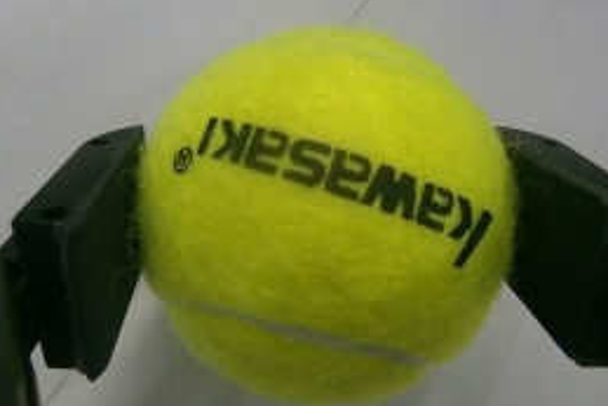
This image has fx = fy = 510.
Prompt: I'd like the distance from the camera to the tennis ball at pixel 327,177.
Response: 7.6 cm or so.

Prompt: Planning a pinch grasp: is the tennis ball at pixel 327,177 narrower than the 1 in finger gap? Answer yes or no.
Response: No

